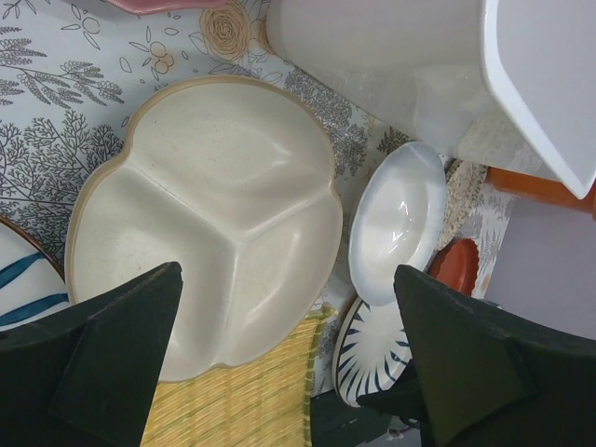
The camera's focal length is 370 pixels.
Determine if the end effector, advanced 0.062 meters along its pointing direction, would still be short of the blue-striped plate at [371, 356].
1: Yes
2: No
1
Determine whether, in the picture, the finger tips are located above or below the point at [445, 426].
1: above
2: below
1
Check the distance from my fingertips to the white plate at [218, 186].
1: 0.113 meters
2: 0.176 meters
1
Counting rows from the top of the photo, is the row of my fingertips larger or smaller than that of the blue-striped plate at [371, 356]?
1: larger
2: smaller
2
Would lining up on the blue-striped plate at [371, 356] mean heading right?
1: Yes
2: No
1
